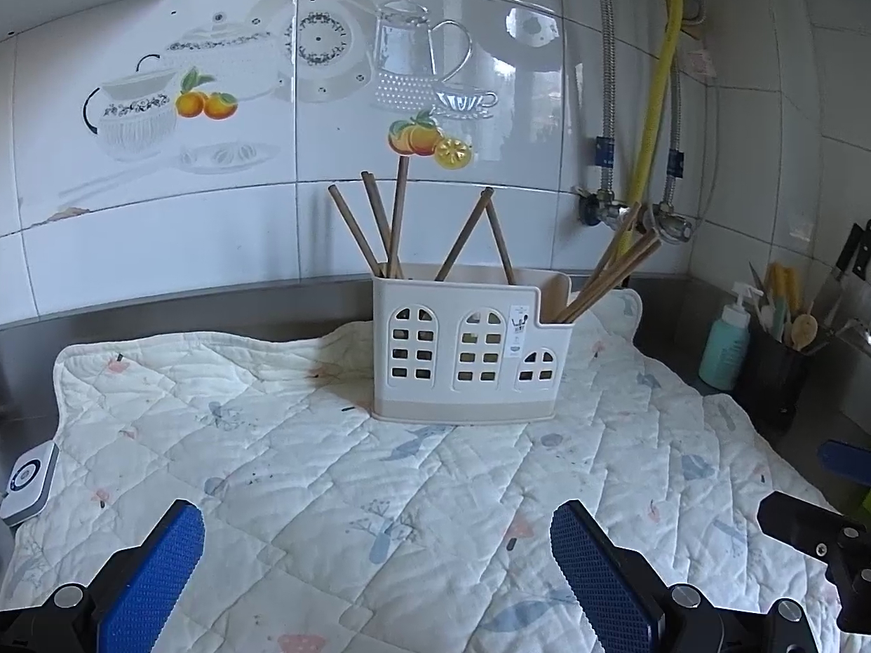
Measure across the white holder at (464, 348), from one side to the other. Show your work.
Physical size ≈ 15.3 cm
Edge pixels: (472, 267), (472, 422)
Apparent size = 422 − 267 = 155 px
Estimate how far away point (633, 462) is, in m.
0.356
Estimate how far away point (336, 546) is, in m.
0.284
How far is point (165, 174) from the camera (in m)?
0.372
